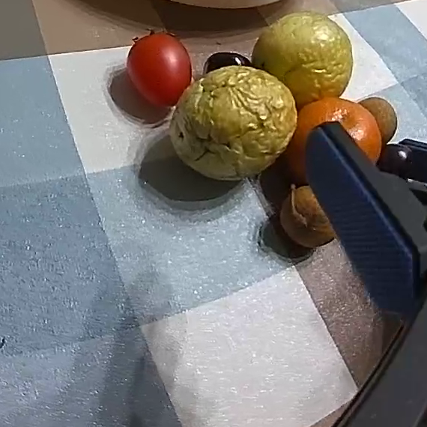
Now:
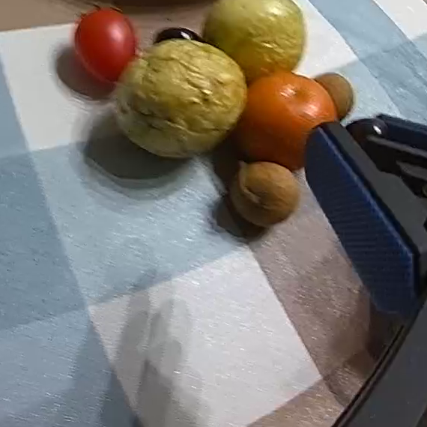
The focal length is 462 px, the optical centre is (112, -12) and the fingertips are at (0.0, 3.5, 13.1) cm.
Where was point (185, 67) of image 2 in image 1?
[242, 93]
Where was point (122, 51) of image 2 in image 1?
[177, 76]
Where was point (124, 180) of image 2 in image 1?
[178, 203]
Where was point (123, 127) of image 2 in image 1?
[179, 151]
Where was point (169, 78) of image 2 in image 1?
[228, 104]
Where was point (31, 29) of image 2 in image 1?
[85, 52]
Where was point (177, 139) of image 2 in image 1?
[232, 163]
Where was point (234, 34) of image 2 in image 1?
[285, 60]
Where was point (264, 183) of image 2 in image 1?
[313, 205]
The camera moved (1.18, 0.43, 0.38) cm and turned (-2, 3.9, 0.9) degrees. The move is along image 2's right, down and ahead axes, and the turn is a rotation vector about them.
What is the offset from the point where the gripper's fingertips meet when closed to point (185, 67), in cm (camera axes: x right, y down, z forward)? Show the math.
Match in image 1: (242, 93)
Lens distortion: too large to triangulate
Depth by eye ≈ 17.4 cm
Right of the camera = (x − centre x) × depth / focal length = (185 − 112) × 17.4 / 462 = 2.7 cm
Down from the camera = (y − centre y) × depth / focal length = (67 − (-12)) × 17.4 / 462 = 3.0 cm
From the fingertips = (right, down, depth) − fingertips = (2.7, 3.0, 17.4) − (0.0, 3.5, 13.1) = (2.7, -0.5, 4.3) cm
If I closed now, would that point be between the fingertips? no
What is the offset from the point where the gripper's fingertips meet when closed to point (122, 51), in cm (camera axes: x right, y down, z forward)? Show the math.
Match in image 1: (177, 76)
Lens distortion: too large to triangulate
Depth by eye ≈ 21.2 cm
Right of the camera = (x − centre x) × depth / focal length = (122 − 112) × 21.2 / 462 = 0.5 cm
Down from the camera = (y − centre y) × depth / focal length = (51 − (-12)) × 21.2 / 462 = 2.9 cm
From the fingertips = (right, down, depth) − fingertips = (0.5, 2.9, 21.2) − (0.0, 3.5, 13.1) = (0.5, -0.6, 8.1) cm
If I closed now, would that point be between the fingertips? no
